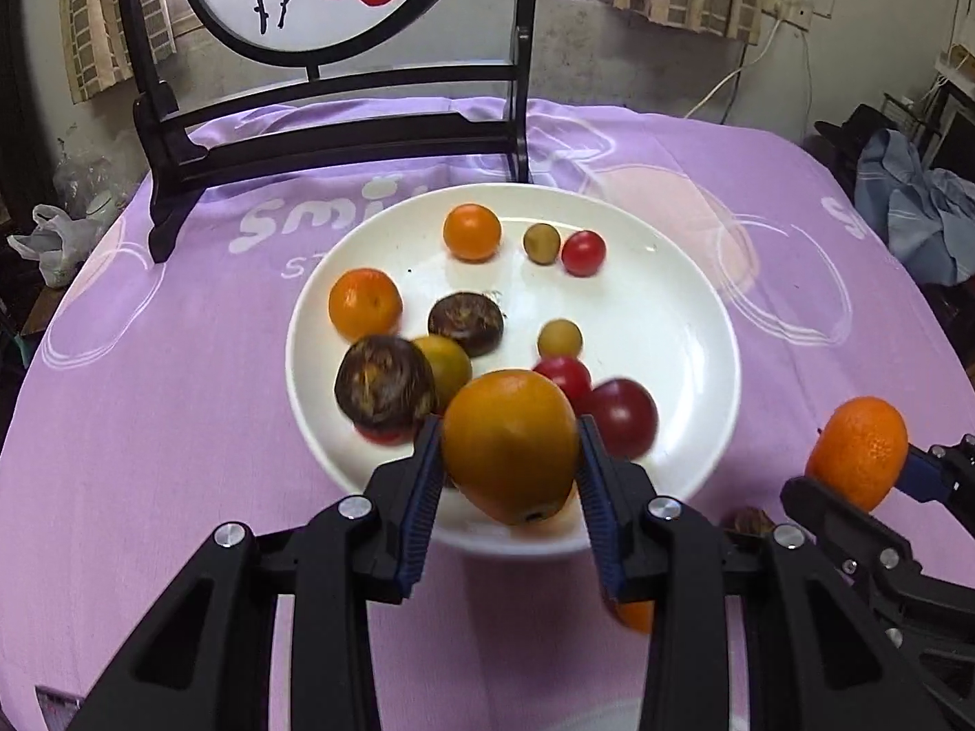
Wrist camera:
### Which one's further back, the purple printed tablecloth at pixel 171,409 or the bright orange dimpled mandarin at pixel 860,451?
I'd go with the purple printed tablecloth.

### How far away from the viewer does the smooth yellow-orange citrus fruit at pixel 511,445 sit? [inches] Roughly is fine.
Roughly 4 in.

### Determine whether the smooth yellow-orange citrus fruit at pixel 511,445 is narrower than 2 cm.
no

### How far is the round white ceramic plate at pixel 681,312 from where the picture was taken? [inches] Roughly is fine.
I'd say 10 in.

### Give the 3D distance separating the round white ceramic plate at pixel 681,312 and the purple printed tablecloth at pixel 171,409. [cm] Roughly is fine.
Close to 34 cm.

